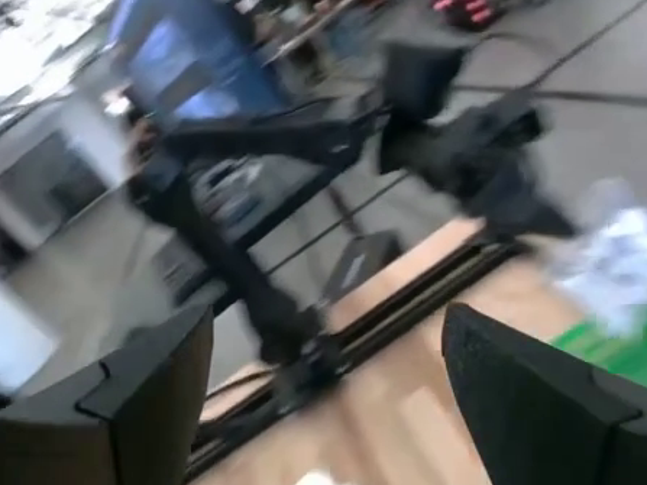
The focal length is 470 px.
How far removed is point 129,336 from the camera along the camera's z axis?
1.056 metres

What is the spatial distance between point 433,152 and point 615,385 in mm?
386

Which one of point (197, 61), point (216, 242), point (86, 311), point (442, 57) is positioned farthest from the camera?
point (86, 311)

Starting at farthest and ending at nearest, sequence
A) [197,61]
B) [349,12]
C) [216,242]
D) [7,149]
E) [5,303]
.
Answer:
1. [349,12]
2. [7,149]
3. [5,303]
4. [197,61]
5. [216,242]

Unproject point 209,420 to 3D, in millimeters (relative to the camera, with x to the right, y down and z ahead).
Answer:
(-178, 276, 713)

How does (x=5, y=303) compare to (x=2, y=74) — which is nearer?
(x=5, y=303)

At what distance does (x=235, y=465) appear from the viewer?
694 mm

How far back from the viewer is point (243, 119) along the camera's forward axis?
507 millimetres

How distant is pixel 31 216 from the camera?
4889 mm

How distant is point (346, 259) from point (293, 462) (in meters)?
1.494

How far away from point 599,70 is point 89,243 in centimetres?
499.8

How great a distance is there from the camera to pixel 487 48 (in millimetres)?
3994

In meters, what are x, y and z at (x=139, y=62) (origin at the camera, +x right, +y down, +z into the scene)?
(-0.450, -0.440, 1.111)

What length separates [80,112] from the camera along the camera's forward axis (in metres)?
4.822

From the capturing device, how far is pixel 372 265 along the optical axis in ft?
6.512

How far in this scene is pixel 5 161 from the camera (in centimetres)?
458.8

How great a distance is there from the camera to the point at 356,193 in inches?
127.91

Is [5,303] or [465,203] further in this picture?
[5,303]

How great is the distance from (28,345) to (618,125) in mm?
4417

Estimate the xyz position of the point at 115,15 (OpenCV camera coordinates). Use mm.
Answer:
(-469, -512, 1015)

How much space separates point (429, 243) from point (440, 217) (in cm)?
163.3

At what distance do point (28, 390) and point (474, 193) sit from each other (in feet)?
14.034

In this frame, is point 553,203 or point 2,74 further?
point 2,74
